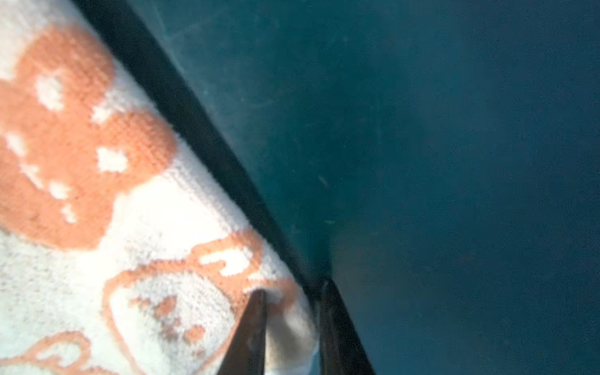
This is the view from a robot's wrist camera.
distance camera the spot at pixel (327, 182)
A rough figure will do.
I'd estimate 0.08 meters.

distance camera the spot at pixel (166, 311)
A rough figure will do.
I'd estimate 0.09 meters.

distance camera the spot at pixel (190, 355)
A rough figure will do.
I'd estimate 0.10 meters.

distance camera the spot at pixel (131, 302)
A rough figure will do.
I'd estimate 0.09 meters.

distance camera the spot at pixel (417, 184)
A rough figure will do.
I'd estimate 0.08 meters.

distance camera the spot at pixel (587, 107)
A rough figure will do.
I'd estimate 0.08 meters.

